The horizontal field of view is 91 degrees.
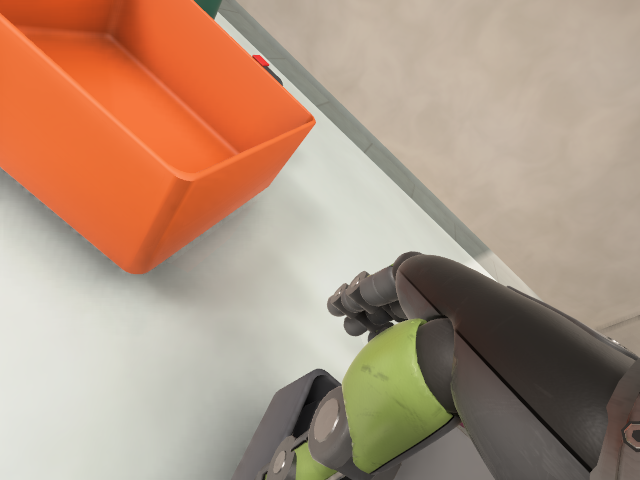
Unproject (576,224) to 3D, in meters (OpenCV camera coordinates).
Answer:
(2.396, -0.145, 2.917)

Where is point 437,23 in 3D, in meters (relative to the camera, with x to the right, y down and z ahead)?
(0.963, -1.774, 2.559)

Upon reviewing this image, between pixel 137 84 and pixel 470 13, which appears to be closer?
pixel 137 84

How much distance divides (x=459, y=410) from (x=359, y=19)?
3.312 meters

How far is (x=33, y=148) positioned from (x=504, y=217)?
11.633 ft

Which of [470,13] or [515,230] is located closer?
[470,13]

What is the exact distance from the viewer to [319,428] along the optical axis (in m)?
0.100

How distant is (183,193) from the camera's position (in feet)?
0.487

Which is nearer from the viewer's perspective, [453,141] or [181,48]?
[181,48]

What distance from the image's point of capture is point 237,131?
1.032ft

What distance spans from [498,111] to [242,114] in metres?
3.060

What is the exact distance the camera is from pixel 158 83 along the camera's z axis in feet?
1.035

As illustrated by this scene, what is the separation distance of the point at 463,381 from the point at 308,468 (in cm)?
6.6

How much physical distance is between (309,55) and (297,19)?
0.308 m

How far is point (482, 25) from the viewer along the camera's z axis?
8.111 feet

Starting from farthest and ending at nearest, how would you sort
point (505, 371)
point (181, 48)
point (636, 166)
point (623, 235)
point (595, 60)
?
point (623, 235)
point (636, 166)
point (595, 60)
point (181, 48)
point (505, 371)

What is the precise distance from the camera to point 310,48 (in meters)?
2.958

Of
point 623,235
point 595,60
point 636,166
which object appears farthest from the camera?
point 623,235

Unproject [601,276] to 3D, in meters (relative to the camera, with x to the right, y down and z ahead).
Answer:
(2.757, 0.358, 3.059)

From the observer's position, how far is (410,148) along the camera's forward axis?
3085 mm

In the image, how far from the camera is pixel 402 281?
11.8 centimetres

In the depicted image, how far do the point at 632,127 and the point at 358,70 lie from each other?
7.421 ft

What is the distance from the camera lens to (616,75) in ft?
7.723
